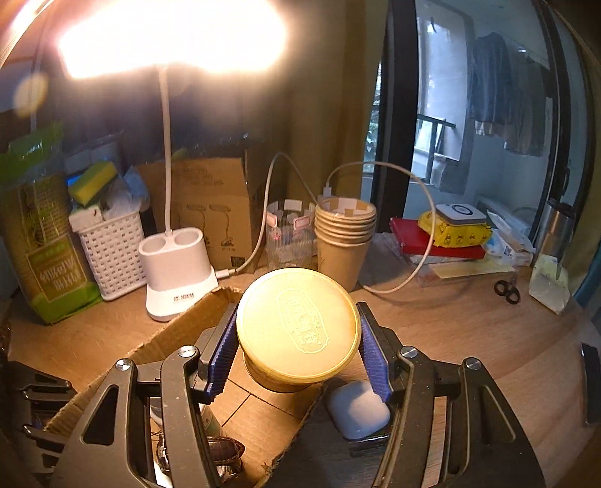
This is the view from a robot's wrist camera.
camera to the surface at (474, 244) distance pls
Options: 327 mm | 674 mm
327 mm
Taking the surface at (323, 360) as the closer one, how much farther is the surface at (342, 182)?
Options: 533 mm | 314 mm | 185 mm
314 mm
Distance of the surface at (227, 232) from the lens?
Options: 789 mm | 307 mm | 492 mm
307 mm
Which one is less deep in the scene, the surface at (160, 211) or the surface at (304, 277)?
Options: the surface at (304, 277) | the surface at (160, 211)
the surface at (304, 277)
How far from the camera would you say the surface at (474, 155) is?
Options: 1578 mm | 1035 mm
1578 mm
